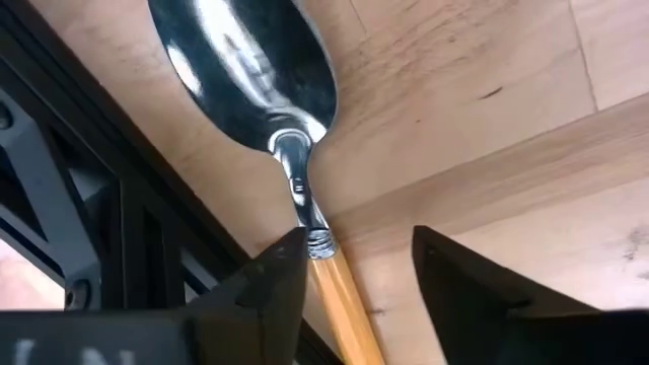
do i go right to grab the spoon near (x=248, y=61)? (yes/no)
Answer: no
In the wrist cam, what up/down offset separates the end effector's pointing axis from the spoon near (x=248, y=61)?
Answer: up by 6 centimetres
